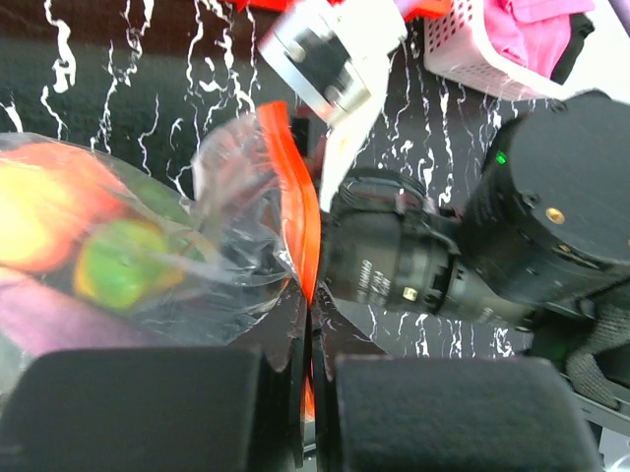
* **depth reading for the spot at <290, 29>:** 13 centimeters
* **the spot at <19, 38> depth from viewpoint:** 26 centimeters
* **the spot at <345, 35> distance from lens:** 13 centimeters
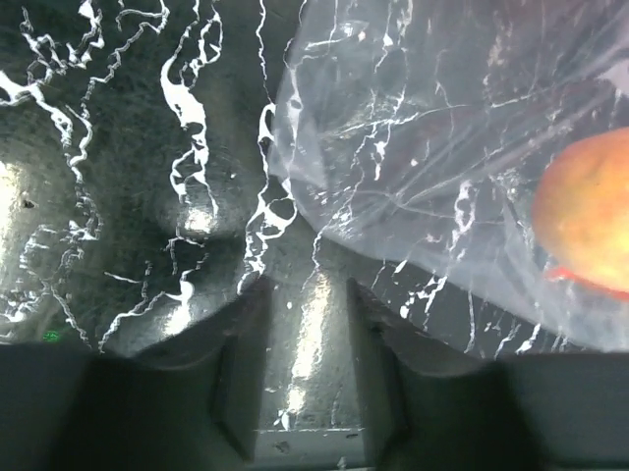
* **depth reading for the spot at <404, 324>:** 10 centimeters
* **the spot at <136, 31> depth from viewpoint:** 18 centimeters
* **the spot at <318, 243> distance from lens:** 24 centimeters
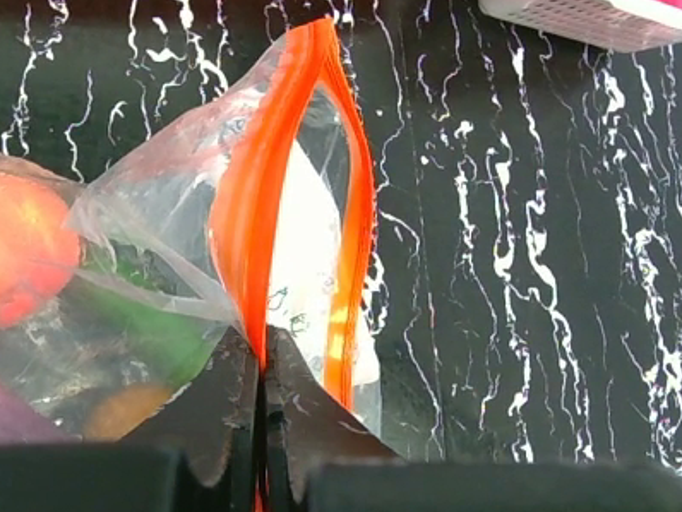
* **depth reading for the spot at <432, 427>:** 45 centimeters
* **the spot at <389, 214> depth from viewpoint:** 47 centimeters
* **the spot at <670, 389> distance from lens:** 61 centimeters
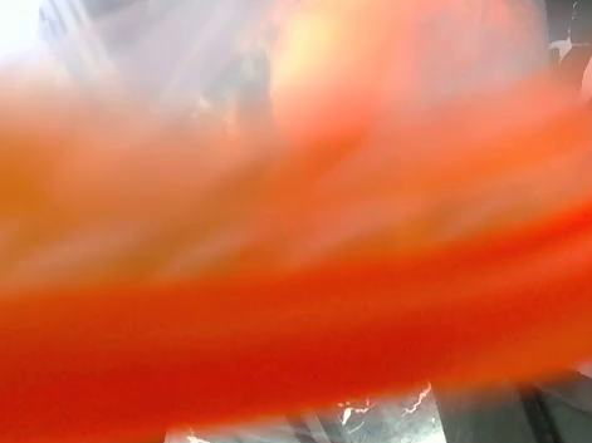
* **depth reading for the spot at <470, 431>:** 11 centimeters
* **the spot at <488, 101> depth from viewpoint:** 17 centimeters
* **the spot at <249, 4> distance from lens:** 27 centimeters
